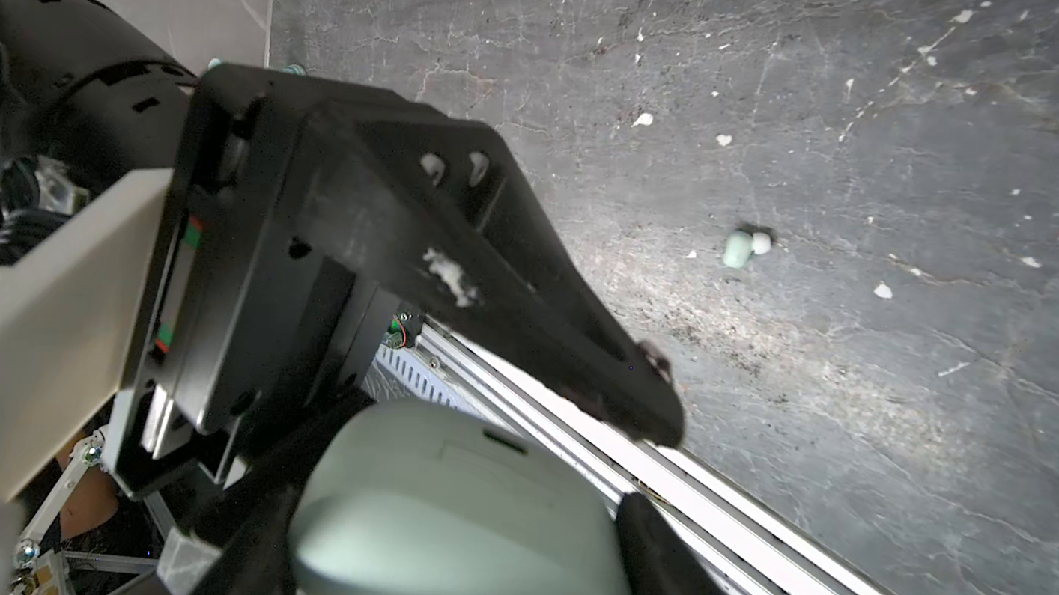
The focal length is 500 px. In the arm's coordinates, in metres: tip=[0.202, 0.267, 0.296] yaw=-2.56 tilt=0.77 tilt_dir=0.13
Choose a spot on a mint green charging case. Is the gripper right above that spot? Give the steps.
Mint green charging case: pixel (454, 516)
Where the gripper would land: (454, 515)
Gap right in the picture ≈ 0.010 m
Gap up in the picture ≈ 0.012 m
Picture right, in the arm's axes = (cos(yaw), sin(yaw)) = (cos(-2.56), sin(-2.56)) = (-0.836, -0.549)
Picture up, in the arm's axes = (-sin(yaw), cos(yaw)) = (0.549, -0.836)
Move = gap right × picture right + gap up × picture up = 0.010 × (-0.836, -0.549) + 0.012 × (0.549, -0.836) = (-0.002, -0.016) m
Target = tip + move = (0.202, 0.267) + (-0.002, -0.016) = (0.200, 0.251) m
Length of the move = √((-0.002)² + (-0.016)²) = 0.016 m
Lined up (within 0.02 m)? 0.016 < 0.02, so yes
